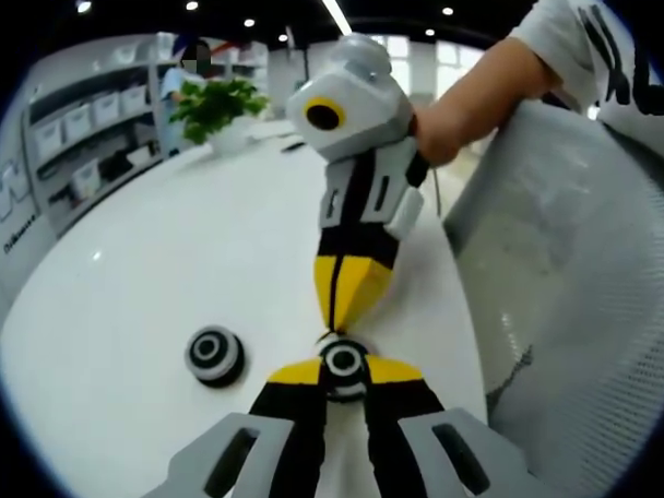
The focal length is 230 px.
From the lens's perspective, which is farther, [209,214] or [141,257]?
[209,214]

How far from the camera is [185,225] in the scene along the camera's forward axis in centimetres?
31.2

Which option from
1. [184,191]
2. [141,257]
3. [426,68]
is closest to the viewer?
[141,257]

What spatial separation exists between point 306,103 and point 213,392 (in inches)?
8.00

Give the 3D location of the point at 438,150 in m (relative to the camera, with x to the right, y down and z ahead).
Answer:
(0.091, -0.085, 0.171)

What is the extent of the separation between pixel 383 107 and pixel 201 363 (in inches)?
7.84

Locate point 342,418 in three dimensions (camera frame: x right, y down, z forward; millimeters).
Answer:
(5, 99, 109)

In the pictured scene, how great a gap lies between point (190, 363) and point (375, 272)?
0.14 metres

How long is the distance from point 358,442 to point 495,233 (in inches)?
9.32

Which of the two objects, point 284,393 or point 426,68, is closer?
point 284,393

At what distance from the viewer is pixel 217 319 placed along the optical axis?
0.564ft

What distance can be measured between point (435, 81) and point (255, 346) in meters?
5.28

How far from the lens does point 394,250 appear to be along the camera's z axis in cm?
14.0

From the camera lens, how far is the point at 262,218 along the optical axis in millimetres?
301

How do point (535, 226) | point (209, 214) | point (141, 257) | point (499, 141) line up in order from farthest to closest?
point (209, 214) > point (141, 257) > point (499, 141) > point (535, 226)

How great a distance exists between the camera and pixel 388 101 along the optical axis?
12.0 centimetres

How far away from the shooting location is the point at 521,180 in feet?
0.56

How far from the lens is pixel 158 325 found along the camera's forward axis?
0.16 meters

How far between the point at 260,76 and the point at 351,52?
188.46 inches

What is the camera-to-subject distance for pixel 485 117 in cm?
16.9

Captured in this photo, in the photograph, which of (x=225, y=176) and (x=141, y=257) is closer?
(x=141, y=257)

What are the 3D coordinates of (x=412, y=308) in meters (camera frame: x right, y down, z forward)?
(0.063, 0.047, 0.171)

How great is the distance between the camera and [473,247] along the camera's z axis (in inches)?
9.37
